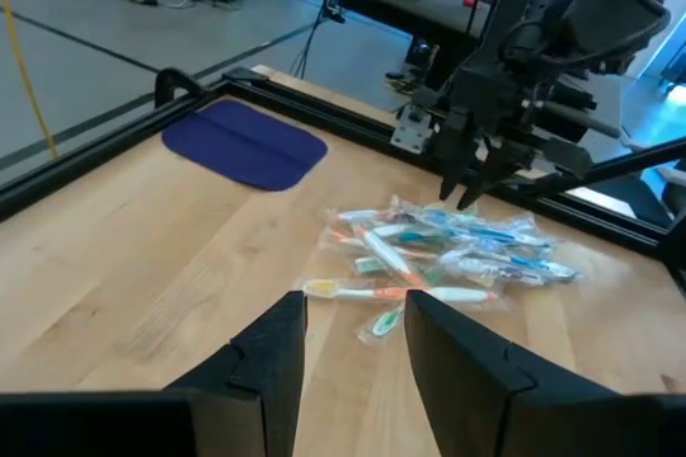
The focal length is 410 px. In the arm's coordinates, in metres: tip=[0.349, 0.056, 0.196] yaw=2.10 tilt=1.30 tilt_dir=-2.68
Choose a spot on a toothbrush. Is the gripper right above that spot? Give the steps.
Toothbrush: at (320, 287)
Going straight down, the gripper lands: below the picture
Offset right in the picture ≈ 0.042 m
Offset up in the picture ≈ 0.207 m
Picture right, in the arm's axes = (cos(yaw), sin(yaw)) = (cos(2.10), sin(2.10)) = (-0.505, 0.863)
Picture up, in the arm's axes = (-sin(yaw), cos(yaw)) = (-0.863, -0.505)
Move = offset right · picture right + offset up · picture up = 0.042 · (-0.505, 0.863) + 0.207 · (-0.863, -0.505) = (-0.200, -0.068) m
New position = tip + move = (0.349, 0.056) + (-0.200, -0.068) = (0.149, -0.012) m
Distance to move = √((-0.200)² + (-0.068)²) = 0.211 m
Lined up (within 0.02 m)? 0.211 ≥ 0.02, so no
